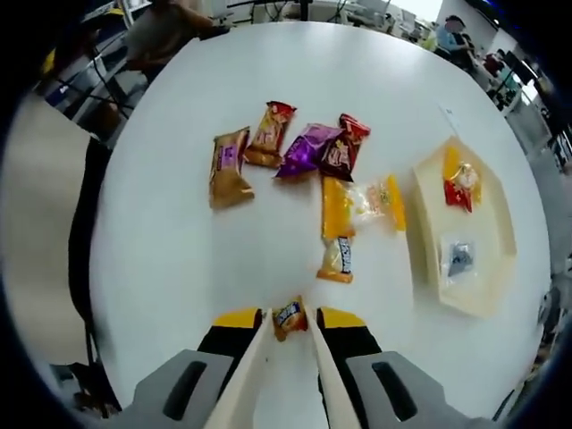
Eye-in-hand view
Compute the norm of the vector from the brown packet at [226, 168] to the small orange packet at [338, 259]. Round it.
12 cm
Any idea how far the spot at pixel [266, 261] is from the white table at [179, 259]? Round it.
8 cm
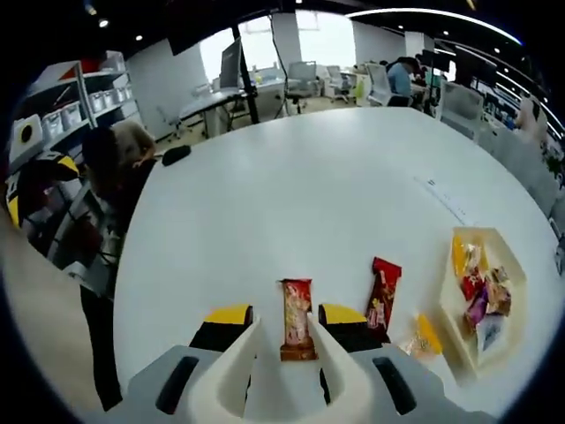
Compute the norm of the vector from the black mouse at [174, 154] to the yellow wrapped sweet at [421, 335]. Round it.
65 cm
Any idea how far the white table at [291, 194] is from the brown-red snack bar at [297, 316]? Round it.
19 cm
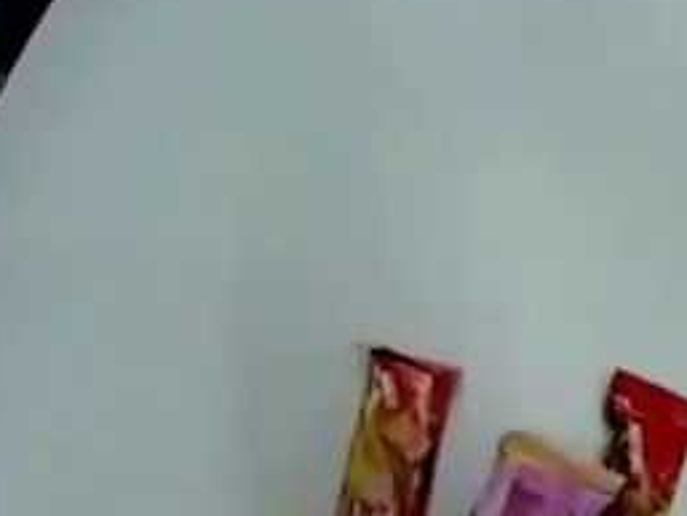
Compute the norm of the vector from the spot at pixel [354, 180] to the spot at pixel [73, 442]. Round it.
16 cm
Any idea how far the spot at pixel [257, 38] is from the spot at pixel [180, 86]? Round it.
5 cm
